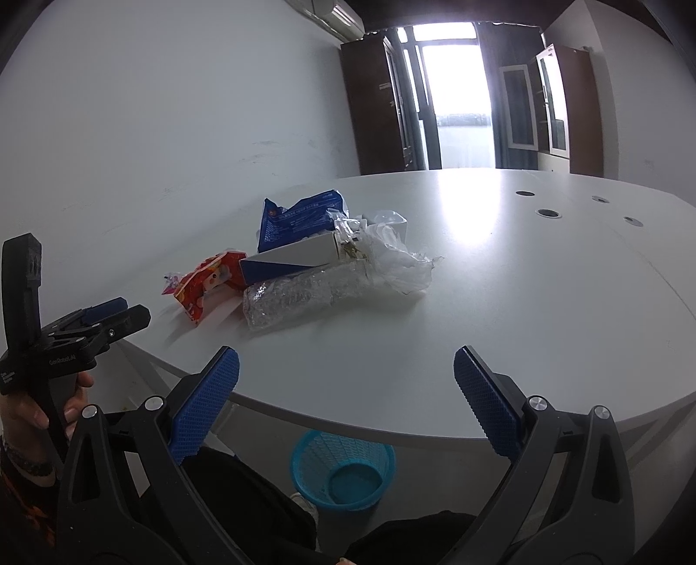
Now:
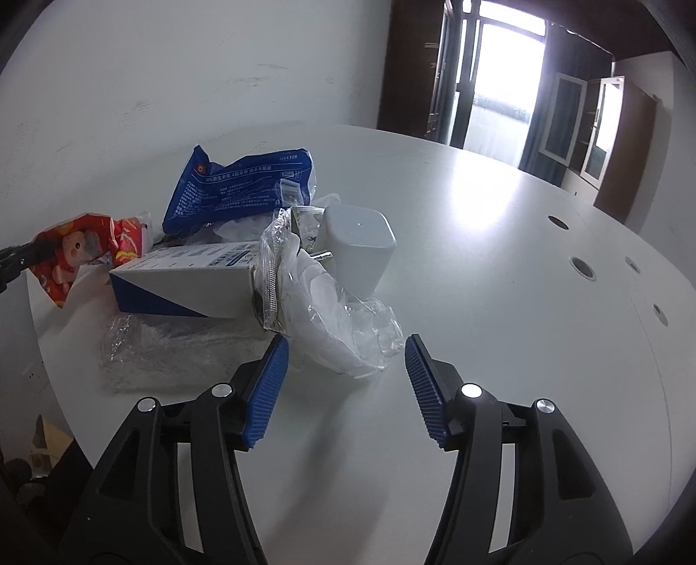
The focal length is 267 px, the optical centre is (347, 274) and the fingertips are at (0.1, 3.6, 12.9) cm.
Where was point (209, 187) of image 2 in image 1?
[282, 222]
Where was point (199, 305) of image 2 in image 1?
[307, 262]
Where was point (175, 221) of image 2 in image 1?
[266, 244]
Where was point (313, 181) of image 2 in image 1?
[345, 207]
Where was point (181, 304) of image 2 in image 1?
[295, 264]
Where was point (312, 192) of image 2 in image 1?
[347, 214]
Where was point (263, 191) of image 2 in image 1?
[320, 217]
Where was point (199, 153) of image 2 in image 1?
[268, 203]
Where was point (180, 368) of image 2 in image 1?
[303, 300]
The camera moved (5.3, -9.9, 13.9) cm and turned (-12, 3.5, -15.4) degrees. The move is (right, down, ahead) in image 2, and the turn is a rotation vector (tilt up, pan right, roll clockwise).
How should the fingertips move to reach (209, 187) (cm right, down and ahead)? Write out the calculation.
Match in image 1: (282, 222)
Lens distortion: too large to triangulate
Depth by eye: about 22.8 cm
Right of the camera: about -13.7 cm
Down from the camera: about -8.6 cm
Offset = (right, down, depth) - fingertips = (-13.7, -8.6, 22.8) - (0.1, 3.6, 12.9) = (-13.8, -12.2, 9.9) cm
Between the fingers? no
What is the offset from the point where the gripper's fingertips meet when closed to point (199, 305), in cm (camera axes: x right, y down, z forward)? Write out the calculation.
Match in image 1: (307, 262)
Lens distortion: too large to triangulate
Depth by eye: about 13.8 cm
Right of the camera: about -8.7 cm
Down from the camera: about 1.8 cm
Offset = (right, down, depth) - fingertips = (-8.7, 1.8, 13.8) - (0.1, 3.6, 12.9) = (-8.8, -1.8, 0.9) cm
Between the fingers? no
